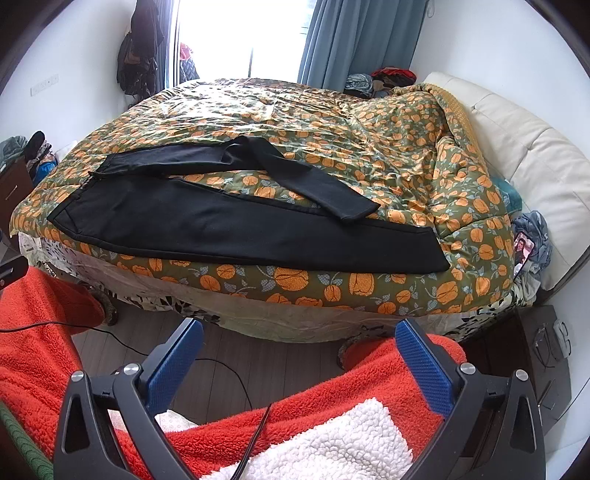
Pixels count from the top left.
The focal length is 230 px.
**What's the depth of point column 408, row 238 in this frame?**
41.8 cm

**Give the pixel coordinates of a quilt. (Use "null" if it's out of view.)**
column 369, row 122

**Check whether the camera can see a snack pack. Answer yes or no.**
No

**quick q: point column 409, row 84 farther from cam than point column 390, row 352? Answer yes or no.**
Yes

